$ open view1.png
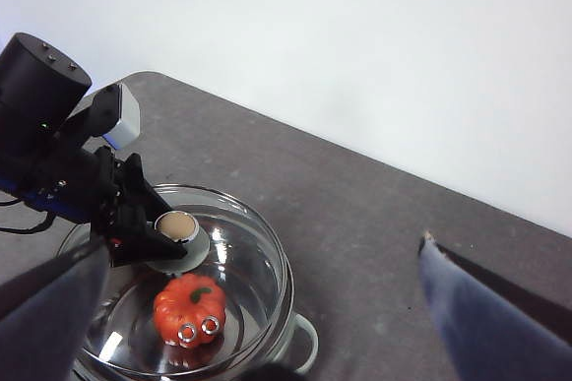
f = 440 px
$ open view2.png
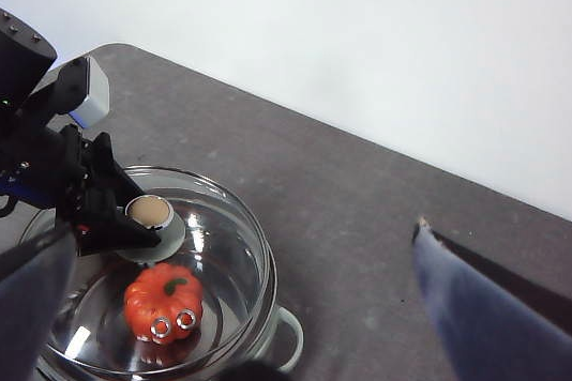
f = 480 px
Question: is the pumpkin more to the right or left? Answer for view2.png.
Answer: left

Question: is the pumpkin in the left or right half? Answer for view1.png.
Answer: left

